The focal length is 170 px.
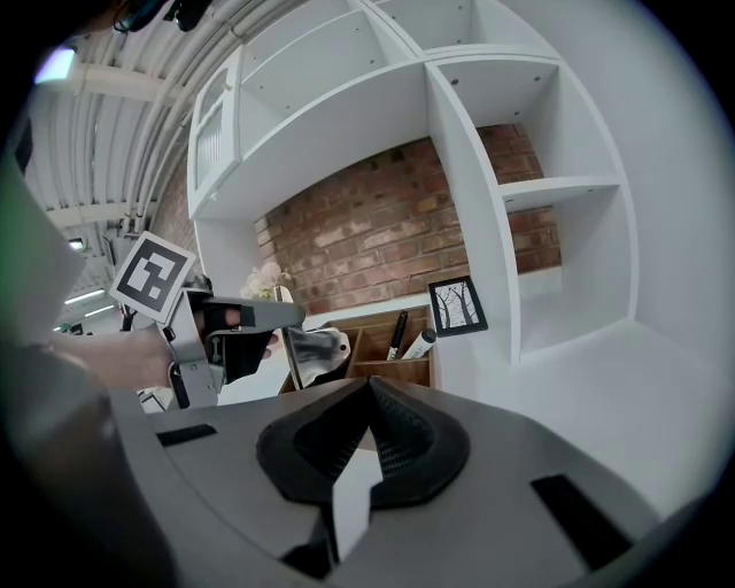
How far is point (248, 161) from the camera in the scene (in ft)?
0.942

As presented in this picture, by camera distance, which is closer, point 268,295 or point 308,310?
point 268,295

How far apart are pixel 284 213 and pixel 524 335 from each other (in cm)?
83.6

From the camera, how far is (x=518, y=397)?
159 millimetres

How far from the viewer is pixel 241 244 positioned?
0.544 m

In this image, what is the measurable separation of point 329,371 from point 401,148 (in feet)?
2.038

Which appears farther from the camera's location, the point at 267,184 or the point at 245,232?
the point at 245,232

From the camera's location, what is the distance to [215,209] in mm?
401

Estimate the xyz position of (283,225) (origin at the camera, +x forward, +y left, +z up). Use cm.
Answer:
(64.4, 35.5, 27.6)

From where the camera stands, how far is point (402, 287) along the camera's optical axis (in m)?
0.556

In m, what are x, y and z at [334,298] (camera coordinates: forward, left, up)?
(0.646, 0.132, -0.020)

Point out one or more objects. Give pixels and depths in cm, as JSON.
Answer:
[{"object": "organiser", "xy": [378, 341], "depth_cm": 24.5}]

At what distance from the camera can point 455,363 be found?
27.4 centimetres

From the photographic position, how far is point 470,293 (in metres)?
0.391

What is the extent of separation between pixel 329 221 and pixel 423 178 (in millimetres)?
341

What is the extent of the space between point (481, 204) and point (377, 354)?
10.88 inches

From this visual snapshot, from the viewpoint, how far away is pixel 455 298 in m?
0.404

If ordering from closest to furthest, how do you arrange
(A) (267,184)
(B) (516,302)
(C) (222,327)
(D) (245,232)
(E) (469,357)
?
(C) (222,327)
(B) (516,302)
(E) (469,357)
(A) (267,184)
(D) (245,232)
